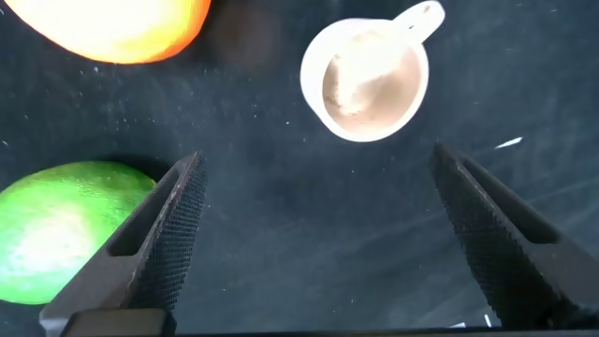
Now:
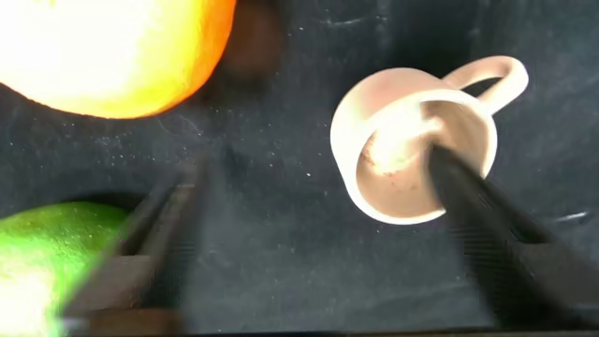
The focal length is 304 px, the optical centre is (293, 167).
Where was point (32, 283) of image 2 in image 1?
[65, 216]
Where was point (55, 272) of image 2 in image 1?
[83, 208]
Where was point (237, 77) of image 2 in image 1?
[219, 39]
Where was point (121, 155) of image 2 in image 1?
[124, 119]
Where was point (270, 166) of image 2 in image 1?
[255, 117]
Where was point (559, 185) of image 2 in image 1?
[493, 115]
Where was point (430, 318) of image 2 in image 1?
[410, 255]
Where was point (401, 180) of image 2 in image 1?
[362, 112]
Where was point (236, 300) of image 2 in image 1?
[237, 254]
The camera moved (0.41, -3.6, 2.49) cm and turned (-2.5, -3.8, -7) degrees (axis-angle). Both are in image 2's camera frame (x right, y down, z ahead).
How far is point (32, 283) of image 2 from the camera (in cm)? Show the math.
Match in image 1: (65, 216)
Lens distortion: small
With the camera's turn undone = (65, 216) rotated by (2.5, 3.8, 7) degrees = (93, 175)
Parallax in y = 175 - 283 = -108 px
Pixels from centre = 175 - 167 = 8 px
Depth = (focal length * move down - pixels from centre * move ahead) / parallax = (304 * (-3.6) - 8 * 2.49) / (-108) = (-1094.4 - 19.92) / (-108) = -1114.32 / (-108) = 10.3 cm
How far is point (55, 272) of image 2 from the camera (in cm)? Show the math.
Match in image 1: (83, 208)
Lens distortion: small
With the camera's turn undone = (83, 208) rotated by (2.5, 3.8, 7) degrees = (110, 170)
Parallax in y = 170 - 272 = -102 px
Pixels from centre = 170 - 167 = 3 px
Depth = (focal length * move down - pixels from centre * move ahead) / parallax = (304 * (-3.6) - 3 * 2.49) / (-102) = (-1094.4 - 7.47) / (-102) = -1101.87 / (-102) = 10.8 cm
